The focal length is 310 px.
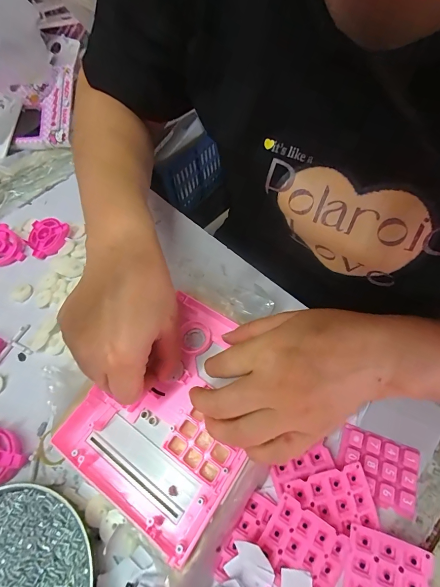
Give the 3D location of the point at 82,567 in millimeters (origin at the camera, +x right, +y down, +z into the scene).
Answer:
(-101, 201, 229)

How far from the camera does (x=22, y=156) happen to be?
1.577 ft

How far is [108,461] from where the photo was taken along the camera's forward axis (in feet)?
0.80

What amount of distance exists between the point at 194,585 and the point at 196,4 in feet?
1.28

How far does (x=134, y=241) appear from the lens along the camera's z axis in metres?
0.23

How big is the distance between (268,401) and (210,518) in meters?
0.09

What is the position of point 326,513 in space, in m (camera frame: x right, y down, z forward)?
(0.077, 0.160, 0.227)

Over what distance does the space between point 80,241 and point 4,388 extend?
18.5cm

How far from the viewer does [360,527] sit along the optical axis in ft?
0.73

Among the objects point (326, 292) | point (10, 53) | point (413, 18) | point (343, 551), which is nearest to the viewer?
point (413, 18)

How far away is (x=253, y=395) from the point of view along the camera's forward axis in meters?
0.20

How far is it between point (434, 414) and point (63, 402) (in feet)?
1.09

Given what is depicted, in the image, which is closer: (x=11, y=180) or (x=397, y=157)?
(x=397, y=157)

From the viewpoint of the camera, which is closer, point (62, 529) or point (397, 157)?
point (397, 157)

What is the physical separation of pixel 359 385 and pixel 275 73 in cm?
22.0

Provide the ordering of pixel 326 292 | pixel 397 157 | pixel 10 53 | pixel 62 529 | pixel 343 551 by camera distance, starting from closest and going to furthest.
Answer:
pixel 397 157
pixel 343 551
pixel 62 529
pixel 326 292
pixel 10 53

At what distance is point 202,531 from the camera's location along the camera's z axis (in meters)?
0.21

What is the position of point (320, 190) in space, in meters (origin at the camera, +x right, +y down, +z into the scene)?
(0.071, -0.073, 0.222)

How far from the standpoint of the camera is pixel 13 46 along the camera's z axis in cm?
42.1

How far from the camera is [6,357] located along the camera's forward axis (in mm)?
328

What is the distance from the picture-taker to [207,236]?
386 millimetres

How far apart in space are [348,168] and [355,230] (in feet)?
0.14

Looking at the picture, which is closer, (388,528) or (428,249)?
(428,249)
